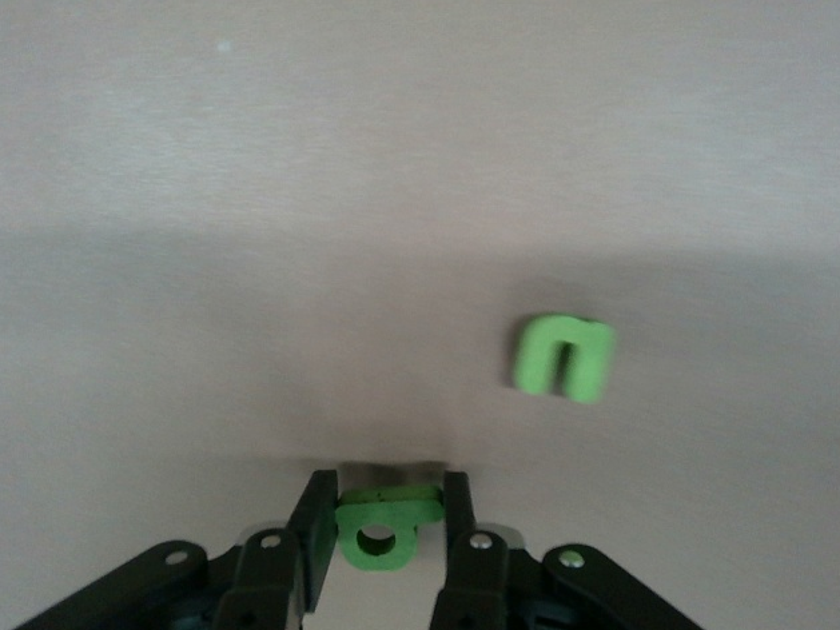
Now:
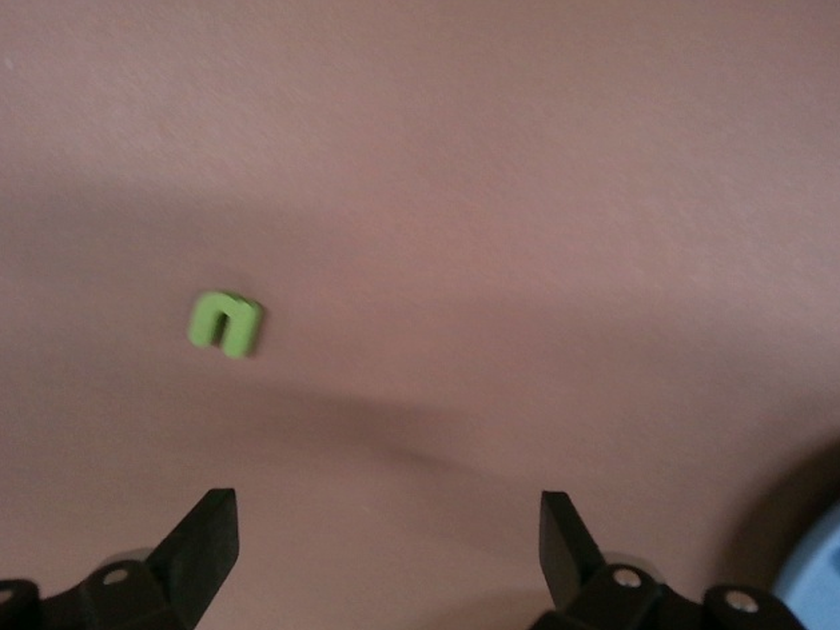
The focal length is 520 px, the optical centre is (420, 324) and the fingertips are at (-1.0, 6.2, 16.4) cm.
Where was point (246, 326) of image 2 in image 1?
[604, 355]
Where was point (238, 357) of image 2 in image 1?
[595, 400]
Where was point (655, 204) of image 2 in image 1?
out of view
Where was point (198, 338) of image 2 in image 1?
[532, 383]
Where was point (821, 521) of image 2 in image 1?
out of view
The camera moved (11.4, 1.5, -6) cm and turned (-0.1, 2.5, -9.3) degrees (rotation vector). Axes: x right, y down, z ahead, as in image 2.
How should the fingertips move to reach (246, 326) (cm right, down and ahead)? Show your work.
Same point in image 1: (604, 355)
Lens distortion: small
Corrected for the turn = (604, 355) rotated by (0.1, -2.5, 9.3) degrees = (572, 381)
Shift in x = 572 - 246 = 326 px
Pixels from centre = 572 - 420 = 152 px
Depth = (focal length * move right - pixels from centre * move ahead) / shift = (520 * 11.4 - 152 * (-6)) / 326 = (5928 - (-912)) / 326 = 6840 / 326 = 21.0 cm
Right of the camera = (x - centre x) * depth / focal length = (246 - 420) * 21.0 / 520 = -7.0 cm
Down from the camera = (y - centre y) * depth / focal length = (326 - 324) * 21.0 / 520 = 0.1 cm
Offset = (right, down, depth) - fingertips = (-7.0, 0.1, 21.0) - (-1.0, 6.2, 16.4) = (-6.0, -6.1, 4.6) cm
Between the fingers? no
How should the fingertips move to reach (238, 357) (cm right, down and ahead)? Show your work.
Same point in image 1: (595, 400)
Lens distortion: small
Corrected for the turn = (595, 400) rotated by (0.1, -2.5, 9.3) degrees = (556, 423)
Shift in x = 556 - 238 = 318 px
Pixels from centre = 556 - 420 = 136 px
Depth = (focal length * move right - pixels from centre * move ahead) / shift = (520 * 11.4 - 136 * (-6)) / 318 = (5928 - (-816)) / 318 = 6744 / 318 = 21.2 cm
Right of the camera = (x - centre x) * depth / focal length = (238 - 420) * 21.2 / 520 = -7.4 cm
Down from the camera = (y - centre y) * depth / focal length = (357 - 324) * 21.2 / 520 = 1.3 cm
Offset = (right, down, depth) - fingertips = (-7.4, 1.3, 21.2) - (-1.0, 6.2, 16.4) = (-6.4, -4.9, 4.8) cm
Between the fingers? no
